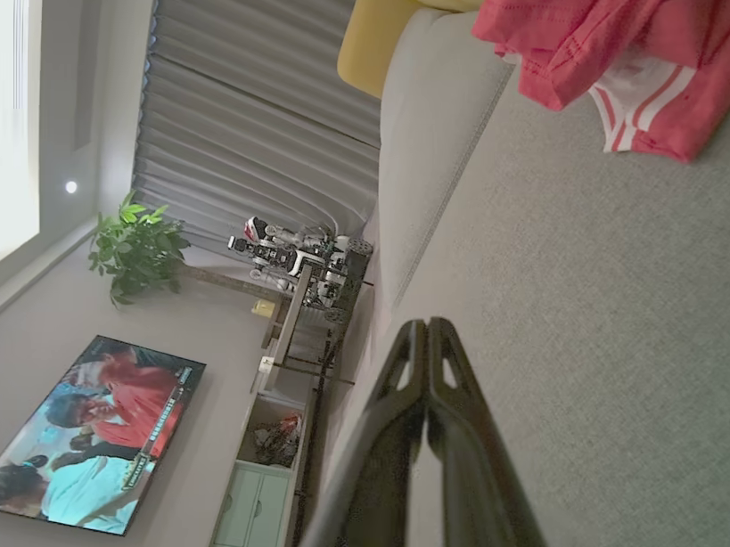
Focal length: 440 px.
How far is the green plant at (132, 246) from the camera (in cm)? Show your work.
Actual size ≈ 77.9 cm
Edge pixels: (105, 216), (172, 291)
Size in the image = √((172 − 105)² + (291 − 216)²) = 101 px
Depth = focal length × actual size / size in the image = 440 × 77.9 / 101 = 339.4 cm
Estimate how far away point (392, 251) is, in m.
0.840
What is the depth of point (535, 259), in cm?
26.8
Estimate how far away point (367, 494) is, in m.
0.064
